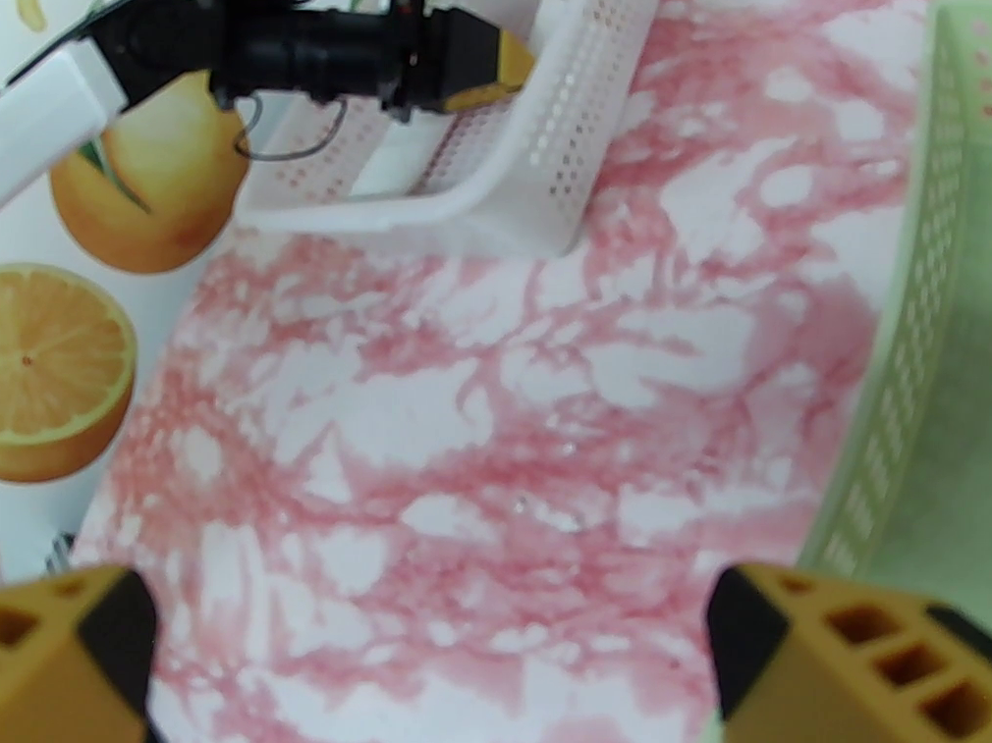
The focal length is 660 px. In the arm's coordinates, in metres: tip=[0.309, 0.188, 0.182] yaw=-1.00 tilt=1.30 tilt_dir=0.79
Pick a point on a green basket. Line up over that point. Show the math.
Green basket: at (965, 482)
Where the gripper would land: (736, 679)
Gap right in the image ≈ 0.108 m
Gap up in the image ≈ 0.039 m
Image right, in the arm's axes = (cos(yaw), sin(yaw)) = (cos(-1.00), sin(-1.00)) = (0.540, -0.841)
Image up, in the arm's axes = (-sin(yaw), cos(yaw)) = (0.841, 0.540)
Move = gap right × image right + gap up × image up = 0.108 × (0.540, -0.841) + 0.039 × (0.841, 0.540) = (0.091, -0.070) m
Target = tip + move = (0.309, 0.188) + (0.091, -0.070) = (0.400, 0.118) m
Distance to move = √(0.091² + (-0.070)²) = 0.115 m
Lined up already (within 0.02 m)? 0.115 ≥ 0.02, so no
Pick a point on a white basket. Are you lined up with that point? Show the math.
White basket: at (507, 185)
Where the gripper would land: (736, 679)
Gap right in the image ≈ -0.025 m
Gap up in the image ≈ 0.212 m
Image right, in the arm's axes = (cos(yaw), sin(yaw)) = (cos(-1.00), sin(-1.00)) = (0.540, -0.841)
Image up, in the arm's axes = (-sin(yaw), cos(yaw)) = (0.841, 0.540)
Move = gap right × image right + gap up × image up = -0.025 × (0.540, -0.841) + 0.212 × (0.841, 0.540) = (0.165, 0.136) m
Target = tip + move = (0.309, 0.188) + (0.165, 0.136) = (0.474, 0.324) m
Distance to move = √(0.165² + 0.136²) = 0.214 m
Lined up (within 0.02 m)? 0.214 ≥ 0.02, so no
